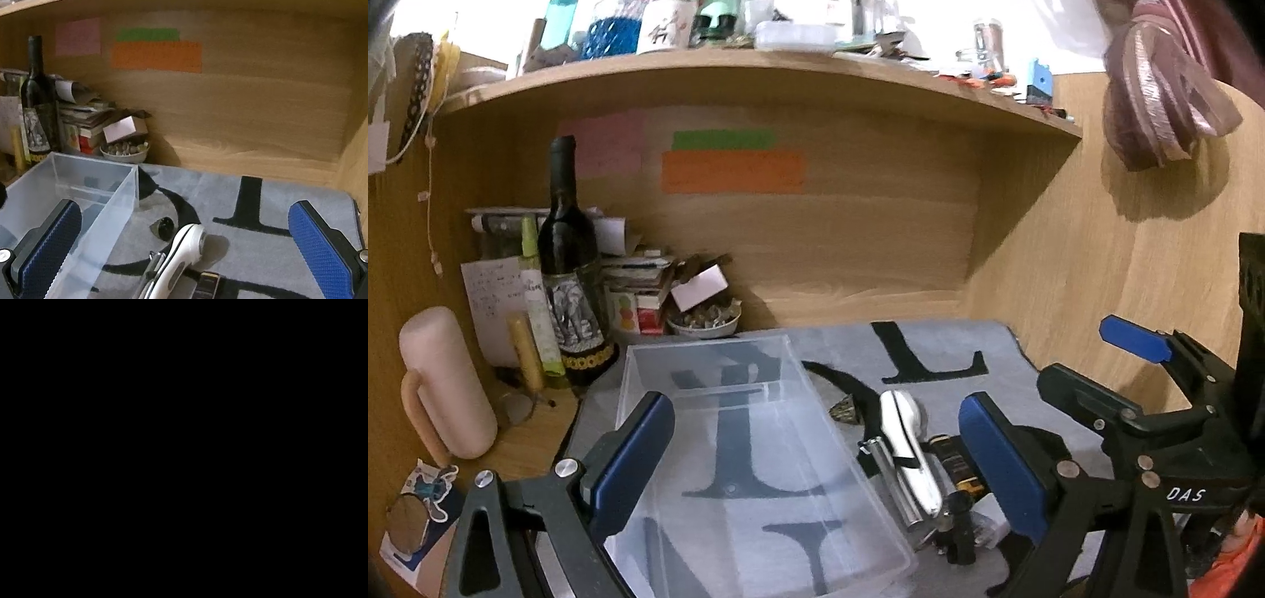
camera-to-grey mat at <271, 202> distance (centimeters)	41.4
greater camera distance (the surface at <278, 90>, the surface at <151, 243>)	surface at <278, 90>
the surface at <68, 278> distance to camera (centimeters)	18.9
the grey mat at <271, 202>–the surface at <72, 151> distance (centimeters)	41.4
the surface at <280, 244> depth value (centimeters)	32.2
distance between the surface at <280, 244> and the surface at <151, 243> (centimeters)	18.3
